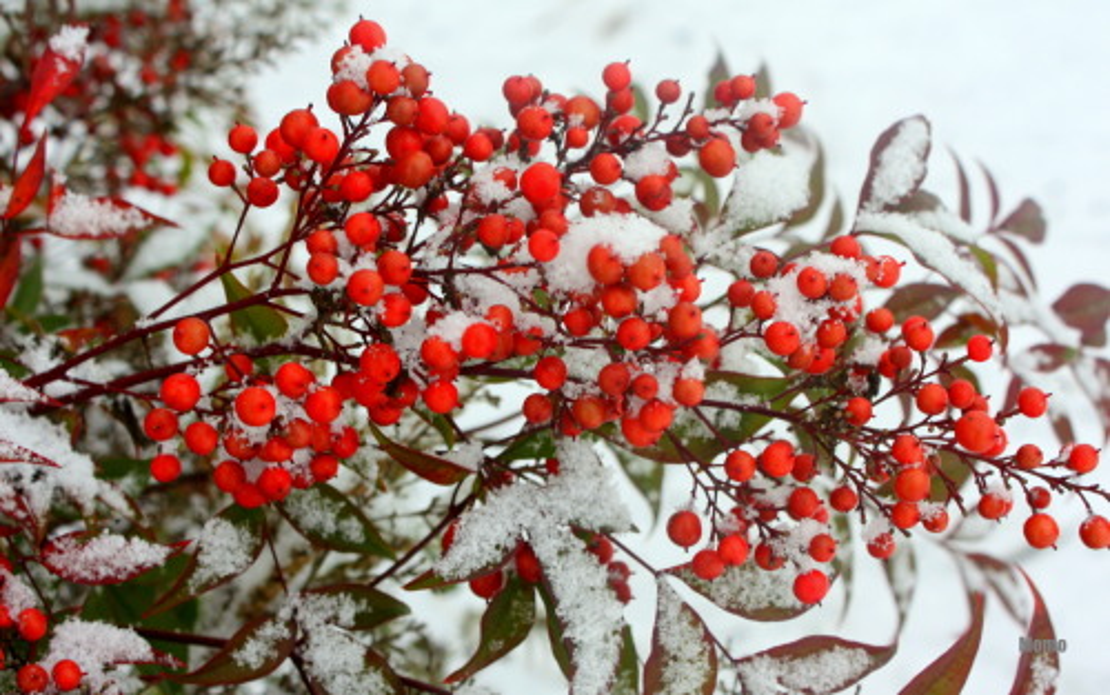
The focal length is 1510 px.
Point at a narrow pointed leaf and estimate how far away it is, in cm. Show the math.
Pixel: (247, 653)
Edges: (180, 682), (296, 627)
Apparent size = √((296 - 180)² + (682 - 627)²) = 128 px
Real size ≈ 2.8 cm
Distance from the camera = focal length · real size / apparent size = 1510 · 2.8 / 128 = 33.0 cm
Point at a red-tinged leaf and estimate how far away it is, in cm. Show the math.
Pixel: (747, 591)
Edges: (669, 571), (811, 607)
Apparent size = √((811 - 669)² + (607 - 571)²) = 146 px
Real size ≈ 3.3 cm
Distance from the camera = focal length · real size / apparent size = 1510 · 3.3 / 146 = 34.1 cm
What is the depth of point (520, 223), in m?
0.302
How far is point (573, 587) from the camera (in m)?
0.316
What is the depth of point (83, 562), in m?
0.325
